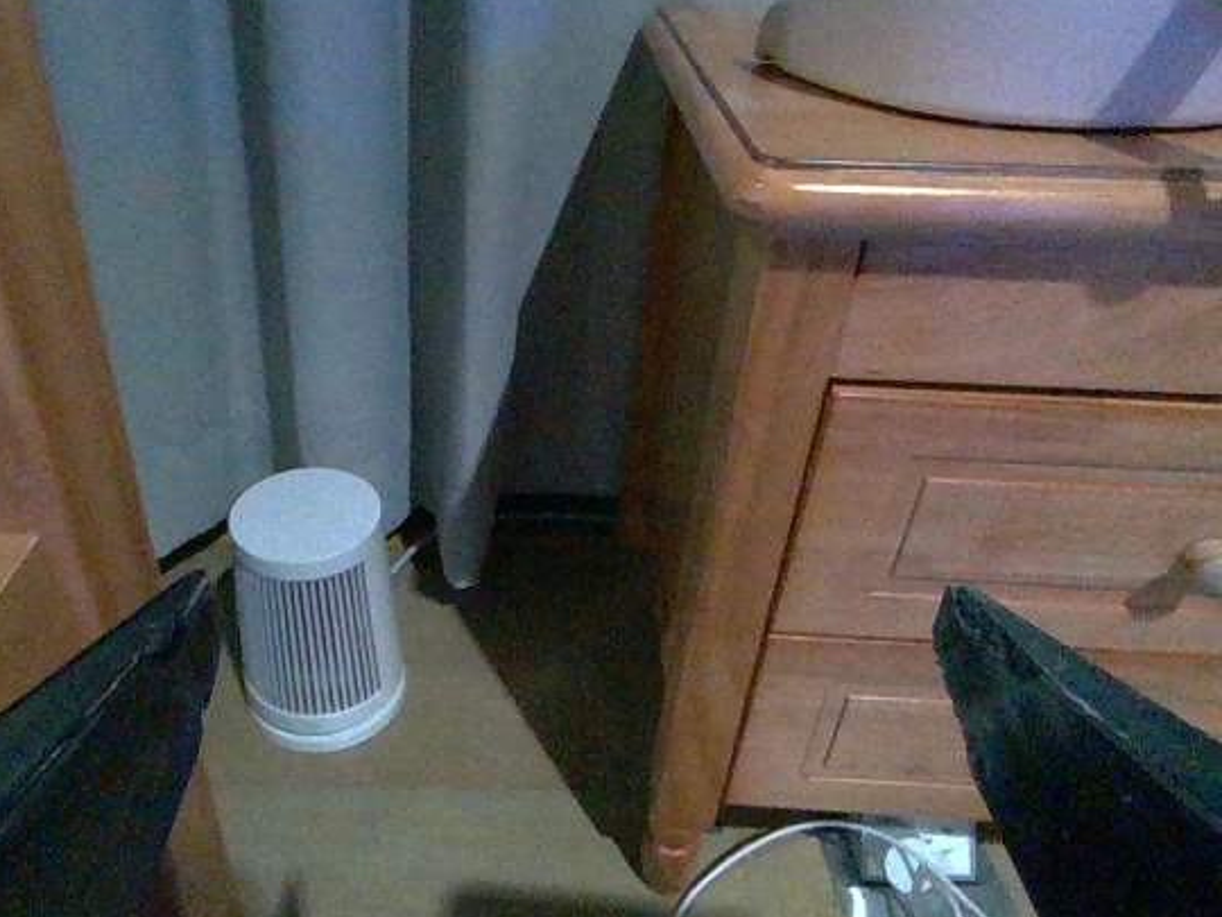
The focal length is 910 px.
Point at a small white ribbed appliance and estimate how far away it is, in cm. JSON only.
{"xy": [320, 607], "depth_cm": 69.4}
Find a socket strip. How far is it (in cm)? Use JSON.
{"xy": [897, 863], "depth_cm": 59.7}
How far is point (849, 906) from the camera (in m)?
0.604
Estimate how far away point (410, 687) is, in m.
0.778
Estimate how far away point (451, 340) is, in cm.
72.3
